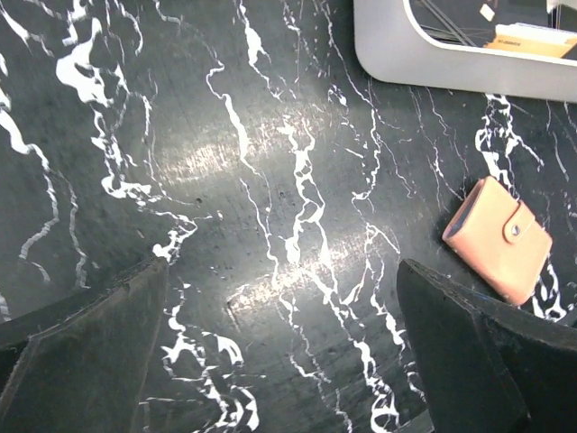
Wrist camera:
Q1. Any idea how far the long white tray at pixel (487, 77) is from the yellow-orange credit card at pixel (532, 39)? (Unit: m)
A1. Approximately 0.053 m.

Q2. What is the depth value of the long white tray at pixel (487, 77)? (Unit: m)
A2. Approximately 0.324 m.

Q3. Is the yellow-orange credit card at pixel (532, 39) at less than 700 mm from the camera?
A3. Yes.

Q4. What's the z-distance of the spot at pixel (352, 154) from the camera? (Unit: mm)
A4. Approximately 329 mm.

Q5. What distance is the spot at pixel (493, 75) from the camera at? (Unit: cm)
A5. Approximately 32.1 cm.

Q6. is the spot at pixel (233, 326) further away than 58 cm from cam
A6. No.

